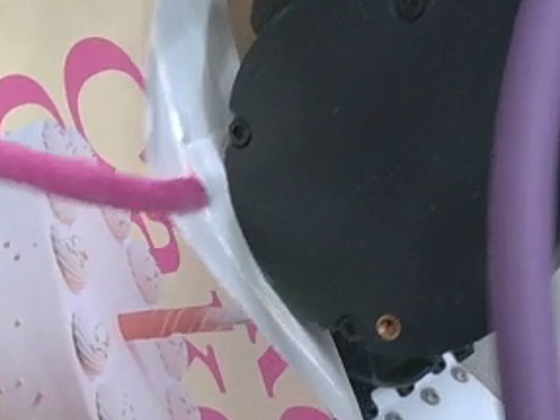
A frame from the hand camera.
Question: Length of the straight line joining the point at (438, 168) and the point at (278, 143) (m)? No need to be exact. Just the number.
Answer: 0.03

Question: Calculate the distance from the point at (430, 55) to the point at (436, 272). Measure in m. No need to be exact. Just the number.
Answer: 0.03

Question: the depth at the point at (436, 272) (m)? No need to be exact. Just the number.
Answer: 0.11

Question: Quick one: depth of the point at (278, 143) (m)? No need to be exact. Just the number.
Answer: 0.12

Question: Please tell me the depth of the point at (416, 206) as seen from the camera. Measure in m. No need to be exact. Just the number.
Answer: 0.11

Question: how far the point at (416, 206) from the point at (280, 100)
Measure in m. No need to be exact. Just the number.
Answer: 0.03

